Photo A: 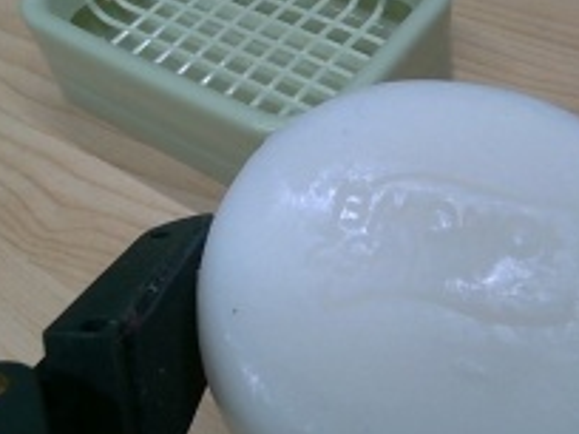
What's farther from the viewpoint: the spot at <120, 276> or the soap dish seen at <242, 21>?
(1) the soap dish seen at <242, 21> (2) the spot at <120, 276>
(1) the soap dish seen at <242, 21>
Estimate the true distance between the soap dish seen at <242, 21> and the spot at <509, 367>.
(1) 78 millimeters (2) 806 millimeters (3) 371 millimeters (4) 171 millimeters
(4) 171 millimeters
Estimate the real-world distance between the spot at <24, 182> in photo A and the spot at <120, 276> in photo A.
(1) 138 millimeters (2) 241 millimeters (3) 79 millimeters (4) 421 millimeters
(1) 138 millimeters
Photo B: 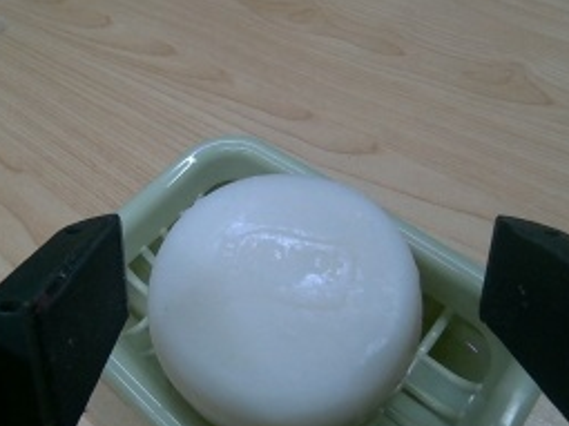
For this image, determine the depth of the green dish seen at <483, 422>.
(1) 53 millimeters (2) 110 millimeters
(2) 110 millimeters
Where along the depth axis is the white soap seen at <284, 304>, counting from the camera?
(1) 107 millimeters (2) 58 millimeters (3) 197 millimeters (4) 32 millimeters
(1) 107 millimeters
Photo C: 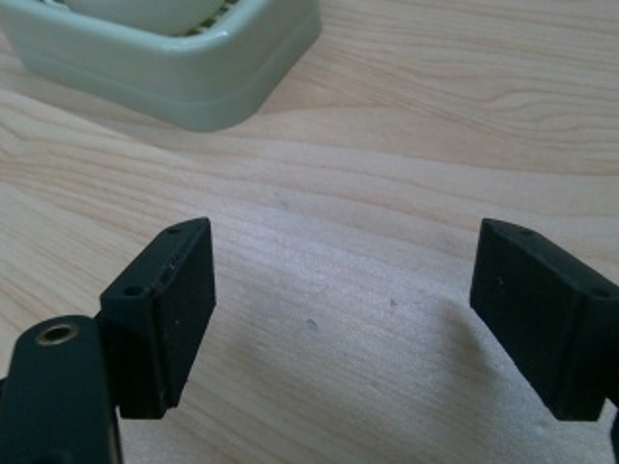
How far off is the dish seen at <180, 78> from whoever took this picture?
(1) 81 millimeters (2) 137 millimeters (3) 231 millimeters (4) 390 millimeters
(2) 137 millimeters
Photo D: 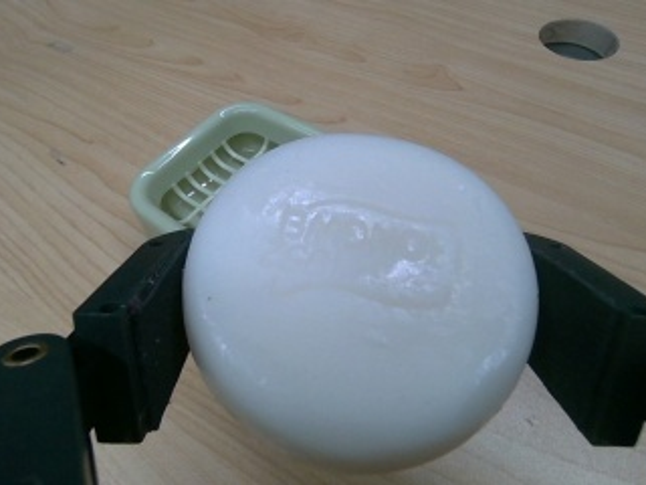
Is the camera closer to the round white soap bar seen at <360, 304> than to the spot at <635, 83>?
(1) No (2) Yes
(2) Yes
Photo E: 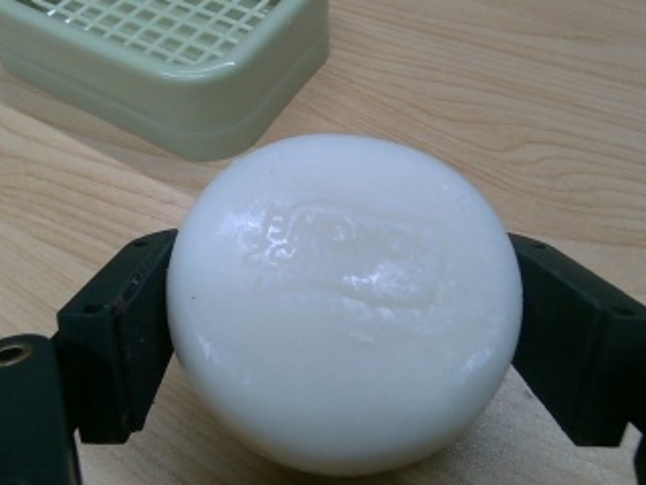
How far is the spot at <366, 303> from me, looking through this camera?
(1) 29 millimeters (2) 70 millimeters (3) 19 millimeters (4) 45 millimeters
(2) 70 millimeters
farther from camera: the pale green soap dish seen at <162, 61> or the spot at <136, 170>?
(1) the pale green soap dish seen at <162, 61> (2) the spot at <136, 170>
(2) the spot at <136, 170>
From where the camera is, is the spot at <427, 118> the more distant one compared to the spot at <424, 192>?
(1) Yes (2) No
(1) Yes
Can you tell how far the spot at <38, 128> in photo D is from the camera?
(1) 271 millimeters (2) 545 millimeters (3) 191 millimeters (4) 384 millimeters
(1) 271 millimeters
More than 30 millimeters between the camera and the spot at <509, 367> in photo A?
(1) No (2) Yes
(2) Yes
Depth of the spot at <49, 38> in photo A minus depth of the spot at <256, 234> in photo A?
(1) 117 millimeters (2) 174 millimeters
(1) 117 millimeters
